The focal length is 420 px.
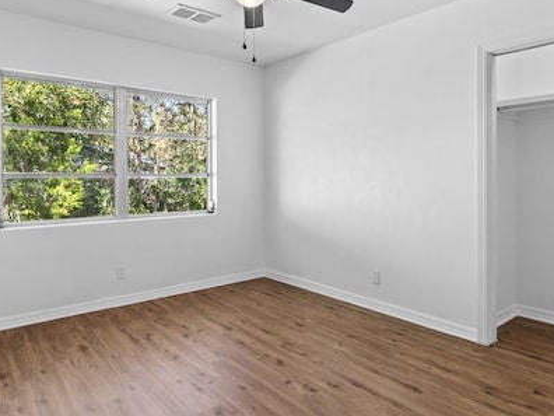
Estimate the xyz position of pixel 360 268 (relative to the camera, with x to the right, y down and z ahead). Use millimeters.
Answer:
(886, 622, 4397)

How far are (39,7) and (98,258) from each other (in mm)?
2376

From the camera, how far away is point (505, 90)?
332 cm

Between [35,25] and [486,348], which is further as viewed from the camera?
[35,25]

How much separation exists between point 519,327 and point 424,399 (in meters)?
1.66

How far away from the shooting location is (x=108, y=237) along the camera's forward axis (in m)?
4.58

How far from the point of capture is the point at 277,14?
12.2 ft

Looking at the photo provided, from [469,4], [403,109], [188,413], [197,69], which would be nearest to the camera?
[188,413]

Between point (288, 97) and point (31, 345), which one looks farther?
point (288, 97)

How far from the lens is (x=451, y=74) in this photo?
3381 mm

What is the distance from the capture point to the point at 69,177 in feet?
14.6

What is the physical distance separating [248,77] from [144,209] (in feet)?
6.89

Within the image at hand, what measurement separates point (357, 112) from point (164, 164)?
2.33 m

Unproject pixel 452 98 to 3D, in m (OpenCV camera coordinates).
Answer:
(1.50, -0.93, 3.39)

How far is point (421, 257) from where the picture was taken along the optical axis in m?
3.76

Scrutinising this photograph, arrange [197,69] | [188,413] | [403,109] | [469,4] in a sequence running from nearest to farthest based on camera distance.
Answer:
1. [188,413]
2. [469,4]
3. [403,109]
4. [197,69]

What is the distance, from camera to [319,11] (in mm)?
3615

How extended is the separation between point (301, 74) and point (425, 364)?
3.47 m

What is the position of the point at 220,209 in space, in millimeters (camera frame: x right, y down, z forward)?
(-679, 2, 5339)

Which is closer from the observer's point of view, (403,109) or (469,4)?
(469,4)

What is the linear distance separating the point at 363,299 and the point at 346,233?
2.31 feet

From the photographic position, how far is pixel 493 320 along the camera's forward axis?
10.8ft

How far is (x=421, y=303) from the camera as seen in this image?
378cm
